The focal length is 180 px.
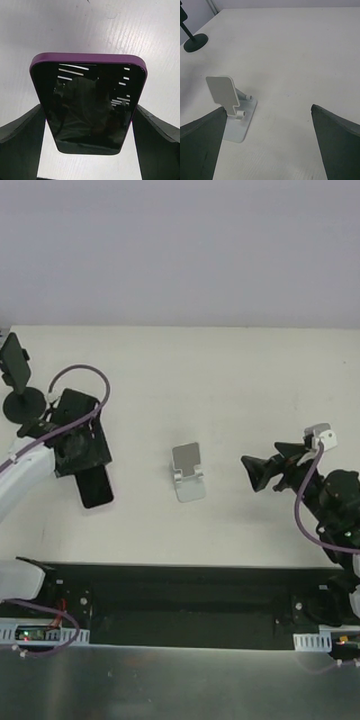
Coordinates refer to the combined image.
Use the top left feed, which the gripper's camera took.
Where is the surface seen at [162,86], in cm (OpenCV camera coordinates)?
(9.7, -0.4, 23.8)

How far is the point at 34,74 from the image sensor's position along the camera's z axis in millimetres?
106

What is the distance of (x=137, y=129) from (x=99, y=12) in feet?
0.430

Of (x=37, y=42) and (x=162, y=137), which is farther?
(x=37, y=42)

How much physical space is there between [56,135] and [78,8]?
132 mm

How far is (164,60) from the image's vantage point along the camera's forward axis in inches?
8.77

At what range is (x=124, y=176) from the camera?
30.7 centimetres

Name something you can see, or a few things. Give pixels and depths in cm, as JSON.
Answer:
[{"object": "purple case", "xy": [88, 105], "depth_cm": 12.9}]

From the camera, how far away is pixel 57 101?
0.127 meters

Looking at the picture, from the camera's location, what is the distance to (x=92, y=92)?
0.119m

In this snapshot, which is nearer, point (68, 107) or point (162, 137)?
point (162, 137)

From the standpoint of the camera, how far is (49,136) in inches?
10.14

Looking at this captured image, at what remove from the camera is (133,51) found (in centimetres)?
21.5

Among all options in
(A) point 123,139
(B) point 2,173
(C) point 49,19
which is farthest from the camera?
(C) point 49,19

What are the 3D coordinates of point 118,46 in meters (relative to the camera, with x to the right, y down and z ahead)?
(0.034, -0.051, 0.210)

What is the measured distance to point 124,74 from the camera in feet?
0.347

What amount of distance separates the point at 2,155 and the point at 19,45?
0.154 meters

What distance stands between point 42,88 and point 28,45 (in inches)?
4.19
